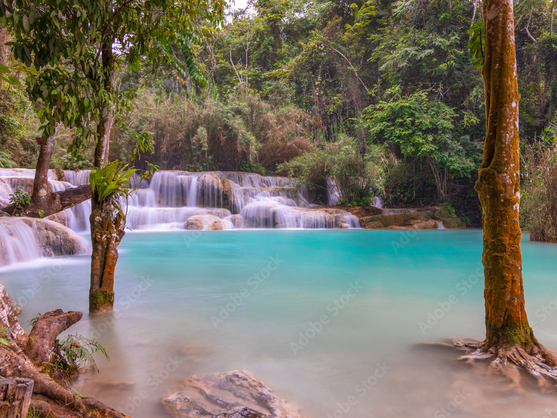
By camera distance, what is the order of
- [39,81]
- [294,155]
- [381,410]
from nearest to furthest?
[381,410] → [39,81] → [294,155]

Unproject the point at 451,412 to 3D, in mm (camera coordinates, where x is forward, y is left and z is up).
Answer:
(2038, -969, -1137)

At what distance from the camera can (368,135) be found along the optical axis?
18629mm

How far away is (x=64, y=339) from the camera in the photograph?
286 cm

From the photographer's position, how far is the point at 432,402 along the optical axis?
6.97 feet

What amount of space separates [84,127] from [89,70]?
1.88 feet

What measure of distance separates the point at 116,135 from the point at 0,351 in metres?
19.0

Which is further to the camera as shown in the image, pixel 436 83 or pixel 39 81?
pixel 436 83

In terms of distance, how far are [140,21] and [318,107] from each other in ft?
71.9

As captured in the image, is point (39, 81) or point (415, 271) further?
point (415, 271)

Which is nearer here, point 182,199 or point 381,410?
point 381,410

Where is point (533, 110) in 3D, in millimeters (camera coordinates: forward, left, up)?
(15327, -10737, 4147)

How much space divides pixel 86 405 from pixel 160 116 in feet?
62.4

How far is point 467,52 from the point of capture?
1542 centimetres

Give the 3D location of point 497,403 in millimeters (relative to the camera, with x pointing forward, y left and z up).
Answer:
(2068, -1243, -1107)

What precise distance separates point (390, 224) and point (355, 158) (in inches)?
135

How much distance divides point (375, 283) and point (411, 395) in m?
3.36

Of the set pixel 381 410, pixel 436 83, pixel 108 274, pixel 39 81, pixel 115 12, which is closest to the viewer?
pixel 381 410

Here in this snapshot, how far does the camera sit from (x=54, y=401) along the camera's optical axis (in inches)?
60.8

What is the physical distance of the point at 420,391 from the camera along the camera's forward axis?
88.4 inches

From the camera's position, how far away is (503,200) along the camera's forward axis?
2.42 m

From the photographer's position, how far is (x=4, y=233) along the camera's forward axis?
20.3ft

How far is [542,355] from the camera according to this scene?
238 cm
